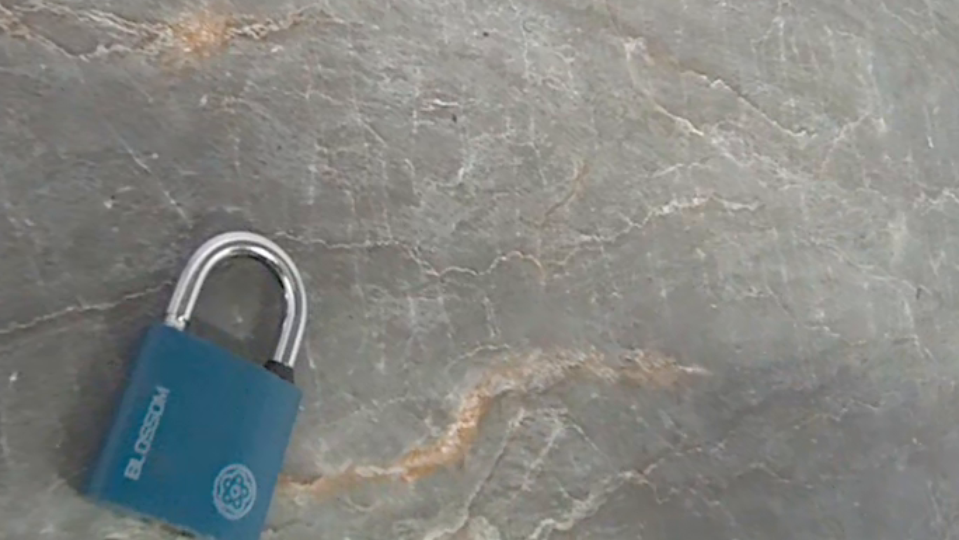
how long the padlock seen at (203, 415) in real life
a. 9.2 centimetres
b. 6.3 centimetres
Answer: b.
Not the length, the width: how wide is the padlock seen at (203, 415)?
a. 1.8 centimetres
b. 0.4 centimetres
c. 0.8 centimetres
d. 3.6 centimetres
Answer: d.
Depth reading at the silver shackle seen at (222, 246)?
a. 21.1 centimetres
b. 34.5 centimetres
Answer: a.
